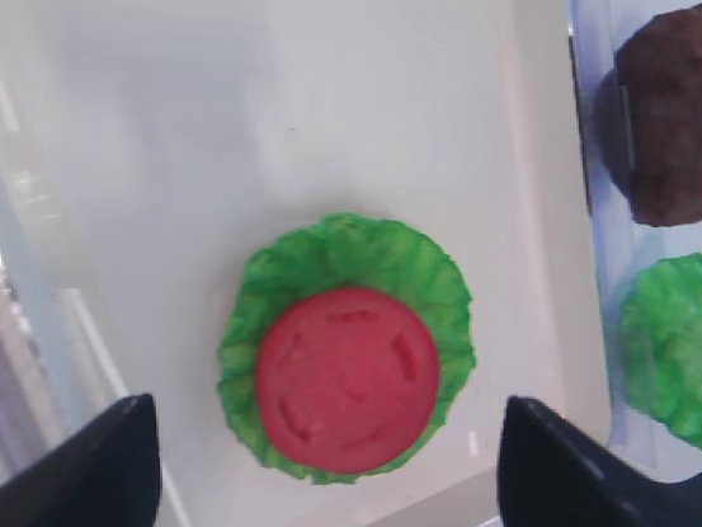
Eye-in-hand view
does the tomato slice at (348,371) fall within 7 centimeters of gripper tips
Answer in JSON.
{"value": false}

